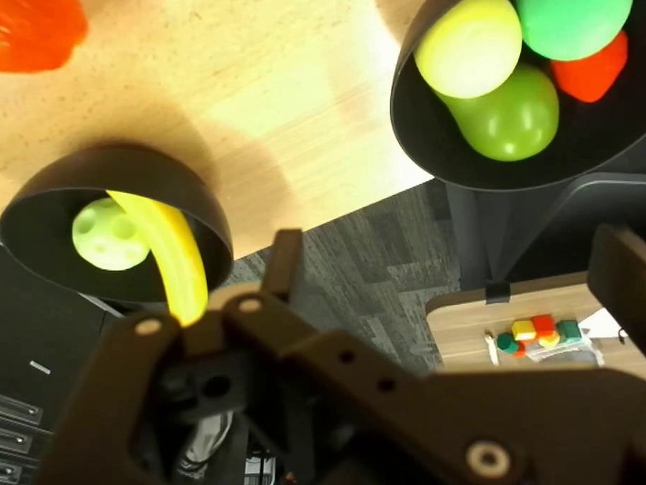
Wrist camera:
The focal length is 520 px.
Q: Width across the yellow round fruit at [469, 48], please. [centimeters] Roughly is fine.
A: about 6 cm
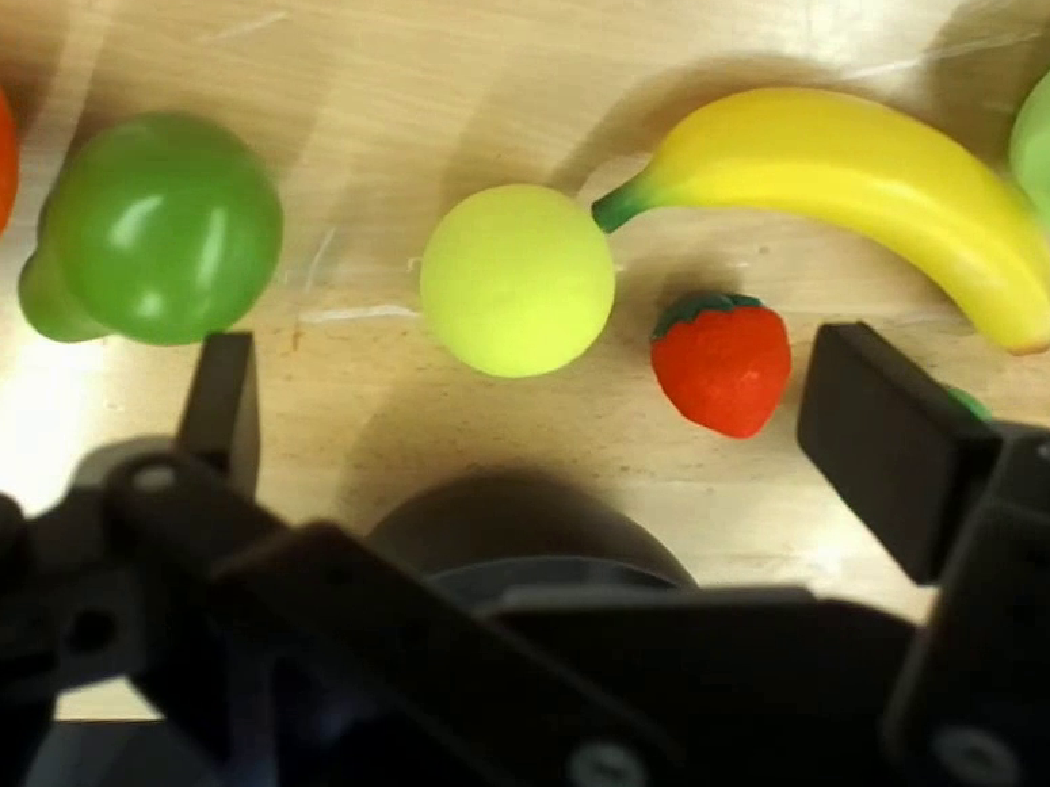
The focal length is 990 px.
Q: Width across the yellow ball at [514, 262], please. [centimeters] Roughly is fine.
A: about 6 cm
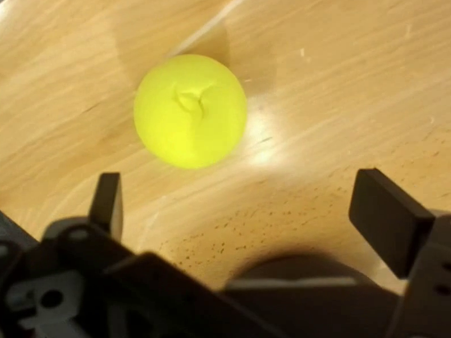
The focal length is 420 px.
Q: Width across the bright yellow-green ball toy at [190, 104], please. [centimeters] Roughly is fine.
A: about 6 cm
